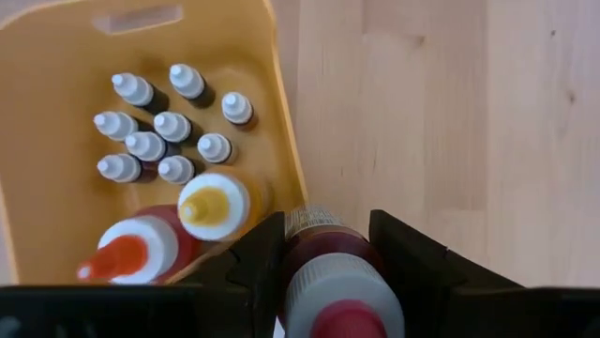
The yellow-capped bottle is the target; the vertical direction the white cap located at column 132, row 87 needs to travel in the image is down.
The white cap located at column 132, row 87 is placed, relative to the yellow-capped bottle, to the left in this shot.
